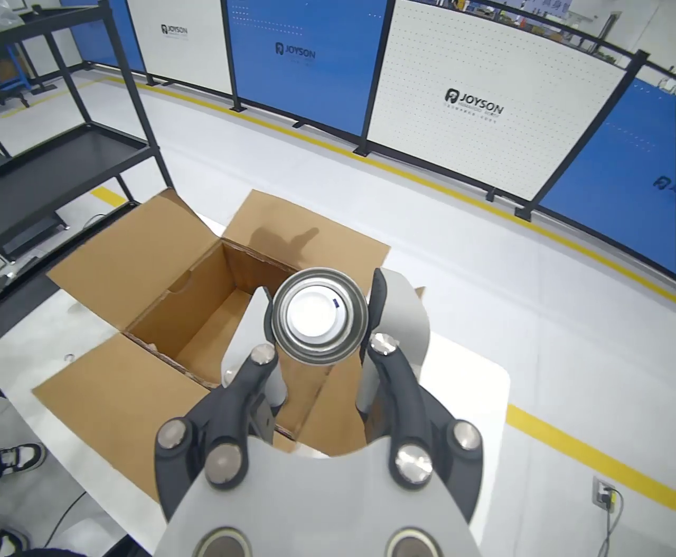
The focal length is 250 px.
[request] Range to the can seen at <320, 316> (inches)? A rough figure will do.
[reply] 4 inches
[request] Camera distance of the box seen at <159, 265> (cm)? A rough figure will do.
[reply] 41 centimetres
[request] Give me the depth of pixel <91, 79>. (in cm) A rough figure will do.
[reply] 259 centimetres
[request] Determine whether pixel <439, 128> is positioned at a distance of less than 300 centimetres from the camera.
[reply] yes
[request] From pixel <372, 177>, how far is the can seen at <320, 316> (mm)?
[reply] 2174 millimetres
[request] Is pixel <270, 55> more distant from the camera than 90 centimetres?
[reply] yes
